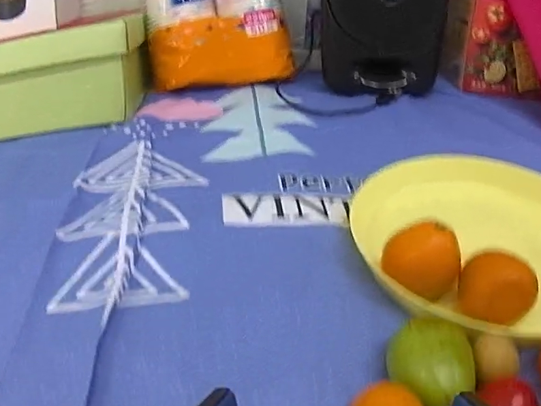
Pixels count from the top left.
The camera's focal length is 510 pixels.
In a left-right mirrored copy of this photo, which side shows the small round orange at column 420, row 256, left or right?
left
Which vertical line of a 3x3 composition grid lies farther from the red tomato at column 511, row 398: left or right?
left
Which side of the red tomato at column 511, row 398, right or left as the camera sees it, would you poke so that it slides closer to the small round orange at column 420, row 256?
right
